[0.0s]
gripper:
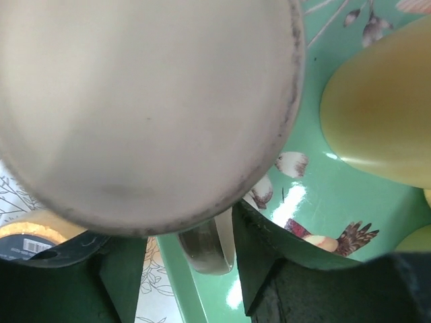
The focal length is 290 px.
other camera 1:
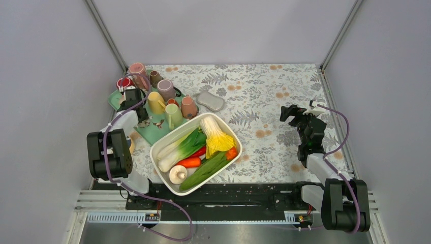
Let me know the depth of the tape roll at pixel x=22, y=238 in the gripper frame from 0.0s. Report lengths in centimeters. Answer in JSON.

{"answer_cm": 17.8}

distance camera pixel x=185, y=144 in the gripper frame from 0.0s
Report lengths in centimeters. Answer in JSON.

{"answer_cm": 6.1}

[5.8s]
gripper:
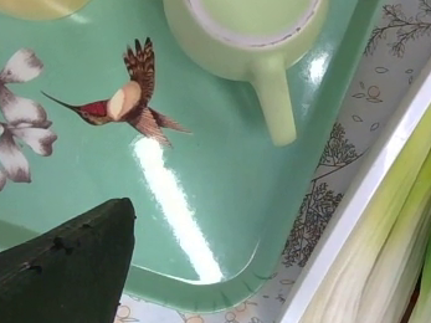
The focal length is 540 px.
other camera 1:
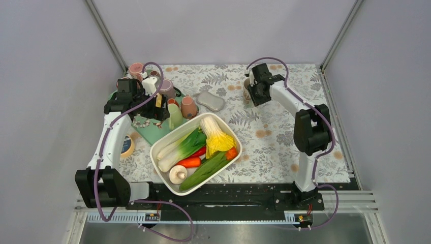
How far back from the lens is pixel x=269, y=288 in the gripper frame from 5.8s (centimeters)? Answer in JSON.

{"answer_cm": 33.7}

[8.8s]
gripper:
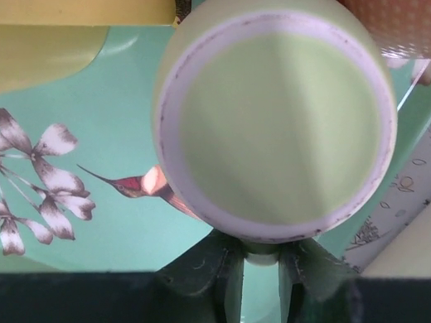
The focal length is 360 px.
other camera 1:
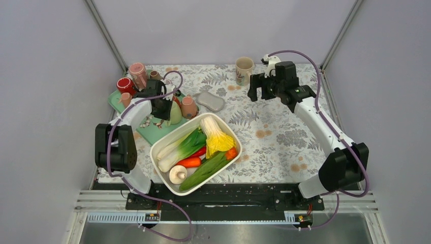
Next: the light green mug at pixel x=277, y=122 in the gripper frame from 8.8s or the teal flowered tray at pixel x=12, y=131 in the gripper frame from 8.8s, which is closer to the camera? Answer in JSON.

{"answer": "light green mug"}

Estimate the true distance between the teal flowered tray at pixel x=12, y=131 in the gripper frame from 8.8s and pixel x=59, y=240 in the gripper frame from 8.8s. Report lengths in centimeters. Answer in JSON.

{"answer_cm": 7.2}

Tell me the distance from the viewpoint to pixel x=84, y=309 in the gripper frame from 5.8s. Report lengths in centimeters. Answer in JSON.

{"answer_cm": 12.1}

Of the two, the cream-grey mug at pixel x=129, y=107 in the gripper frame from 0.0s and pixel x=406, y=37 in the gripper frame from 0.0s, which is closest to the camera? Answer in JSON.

{"answer": "cream-grey mug at pixel x=129, y=107 in the gripper frame from 0.0s"}

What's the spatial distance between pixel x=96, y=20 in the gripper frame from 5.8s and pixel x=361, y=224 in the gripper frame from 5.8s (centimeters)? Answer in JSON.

{"answer_cm": 19.0}

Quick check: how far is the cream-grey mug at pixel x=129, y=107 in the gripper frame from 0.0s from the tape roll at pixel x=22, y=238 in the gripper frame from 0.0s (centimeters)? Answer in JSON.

{"answer_cm": 17.1}

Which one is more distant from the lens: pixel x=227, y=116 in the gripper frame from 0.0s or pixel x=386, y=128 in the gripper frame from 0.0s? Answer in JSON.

{"answer": "pixel x=386, y=128 in the gripper frame from 0.0s"}

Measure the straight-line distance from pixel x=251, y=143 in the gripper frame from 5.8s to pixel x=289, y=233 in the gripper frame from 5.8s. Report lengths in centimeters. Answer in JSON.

{"answer_cm": 5.8}

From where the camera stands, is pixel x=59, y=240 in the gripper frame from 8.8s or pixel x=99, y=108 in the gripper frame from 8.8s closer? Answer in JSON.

{"answer": "pixel x=99, y=108 in the gripper frame from 8.8s"}

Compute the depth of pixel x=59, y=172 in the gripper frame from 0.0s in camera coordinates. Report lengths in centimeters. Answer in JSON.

{"answer_cm": 6.2}

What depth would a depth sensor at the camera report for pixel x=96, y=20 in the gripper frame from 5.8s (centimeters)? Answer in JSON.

{"answer_cm": 31.1}

